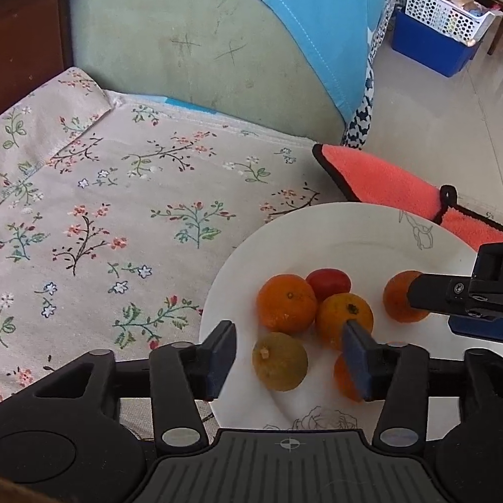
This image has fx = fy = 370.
What's the grasp width for the brown fruit seen at [278, 355] (centimeters)? Answer in a sentence.
That'd be about 2.7 cm.
How far off is the brown fruit seen at [278, 355] from whoever took this picture (centimeters)? Answer in a sentence.
It's 17.0 cm away.
